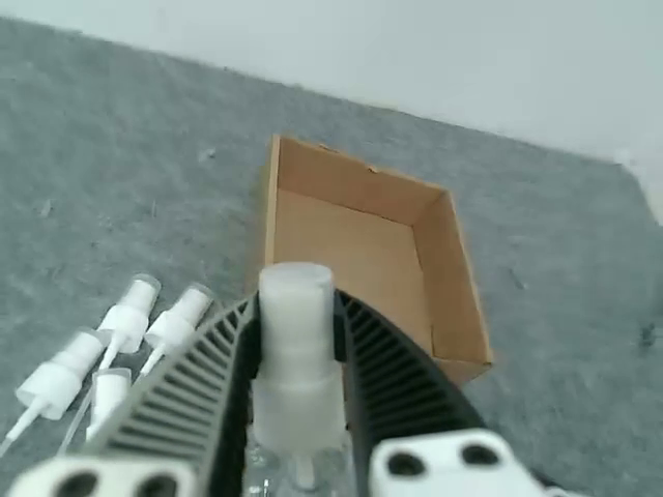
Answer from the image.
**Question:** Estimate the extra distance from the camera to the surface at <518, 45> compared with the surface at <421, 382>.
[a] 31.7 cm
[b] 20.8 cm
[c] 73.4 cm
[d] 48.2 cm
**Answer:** d

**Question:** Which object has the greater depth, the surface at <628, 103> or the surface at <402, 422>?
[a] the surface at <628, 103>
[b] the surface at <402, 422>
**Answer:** a

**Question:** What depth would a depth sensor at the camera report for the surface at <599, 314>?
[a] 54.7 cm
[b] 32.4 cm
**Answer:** a

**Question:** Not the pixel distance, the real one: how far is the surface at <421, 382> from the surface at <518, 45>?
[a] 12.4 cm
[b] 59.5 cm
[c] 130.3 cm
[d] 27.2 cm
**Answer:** b

